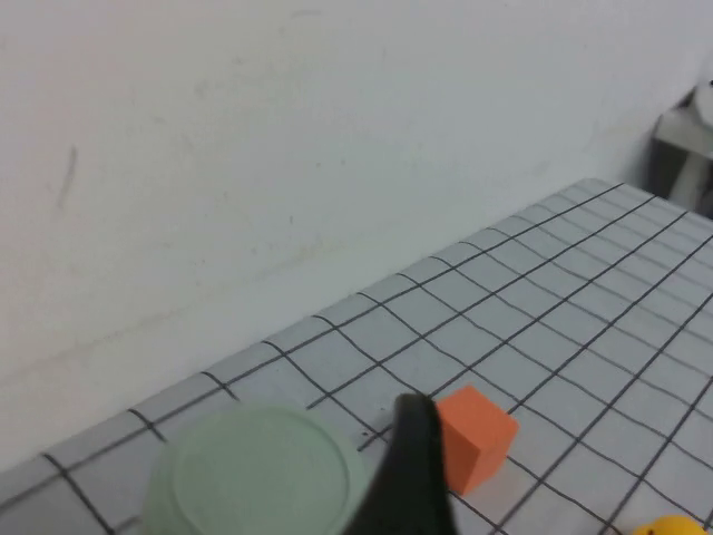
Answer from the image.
Query: Point to a pale green cup, then give the depth in millimetres.
Result: (x=257, y=480), 179 mm
Query: depth from camera for the spot at (x=394, y=387)
I need it in millimetres. Tell me briefly.
Result: Looks like 477 mm.
Query: the spot at (x=194, y=307) further than 600 mm from cam
Answer yes or no.
Result: No.
